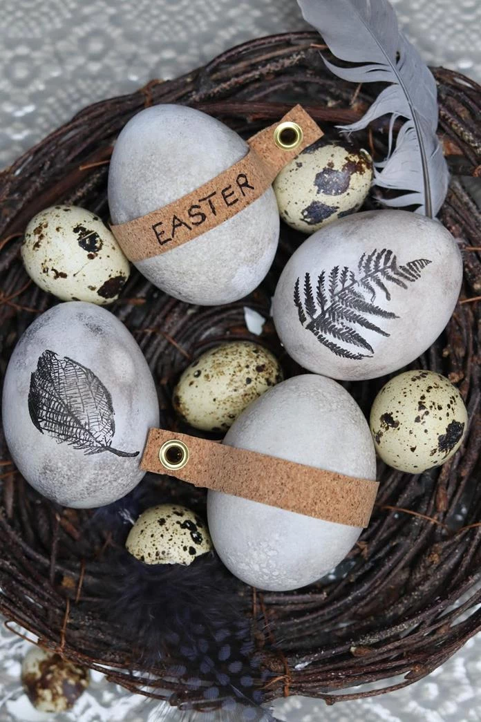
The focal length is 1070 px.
For my lab report, what is the width of the large grey egg at <298, 439>? [metres] Answer in JSON.
Answer: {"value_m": 0.043}
Determine the length of the small spotted egg at <224, 384>. [metres] Answer in JSON.
Answer: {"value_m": 0.031}
Is the grey egg with fern print at <368, 293>'s width under 0.023 m? Answer in JSON.
Answer: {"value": false}
Can you estimate how wide the tan leather band at <267, 479> actually is? [metres] Answer in JSON.
Answer: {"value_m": 0.012}
what depth is the small spotted egg at <224, 384> at
[metres] Answer in JSON.
Answer: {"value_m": 0.302}
